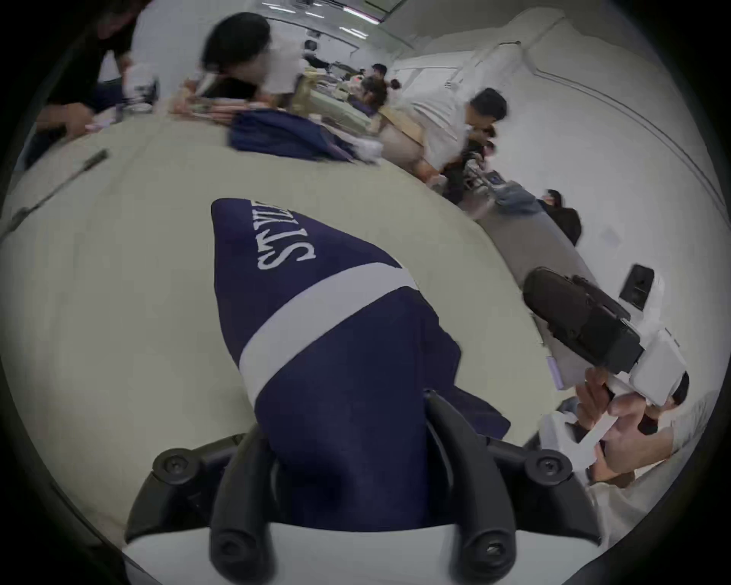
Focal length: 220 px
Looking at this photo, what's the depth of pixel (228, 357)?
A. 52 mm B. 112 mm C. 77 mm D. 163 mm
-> D
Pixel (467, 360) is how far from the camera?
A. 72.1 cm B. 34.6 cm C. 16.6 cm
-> B
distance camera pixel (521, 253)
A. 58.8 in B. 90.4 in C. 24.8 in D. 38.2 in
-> D
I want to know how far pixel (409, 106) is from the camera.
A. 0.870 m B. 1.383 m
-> A
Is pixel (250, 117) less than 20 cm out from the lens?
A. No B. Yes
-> A
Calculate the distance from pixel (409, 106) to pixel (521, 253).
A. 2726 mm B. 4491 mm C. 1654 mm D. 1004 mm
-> D
